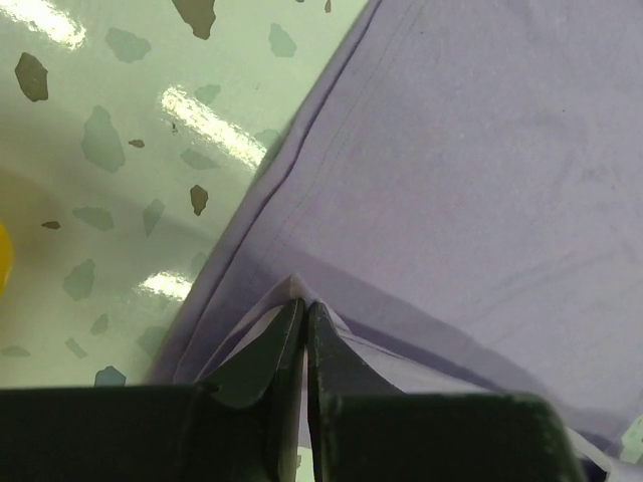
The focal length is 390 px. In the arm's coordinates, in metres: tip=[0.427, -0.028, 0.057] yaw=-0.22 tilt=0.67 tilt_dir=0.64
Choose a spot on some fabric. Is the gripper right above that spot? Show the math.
Fabric: at (449, 191)
Spot straight below the gripper: (264, 265)
Offset right in the image ~ 0.115 m
Offset up in the image ~ 0.026 m
Image right, in the arm's axes = (cos(yaw), sin(yaw)) = (cos(-0.22), sin(-0.22)) = (0.976, -0.218)
Image up, in the arm's axes = (-sin(yaw), cos(yaw)) = (0.218, 0.976)
Move = offset right * image right + offset up * image up = 0.115 * (0.976, -0.218) + 0.026 * (0.218, 0.976) = (0.118, 0.000) m
Target = tip + move = (0.427, -0.028) + (0.118, 0.000) = (0.545, -0.028) m
Length of the move = sqrt(0.118**2 + 0.000**2) = 0.118 m
Lined up (within 0.02 m)? 0.118 >= 0.02, so no
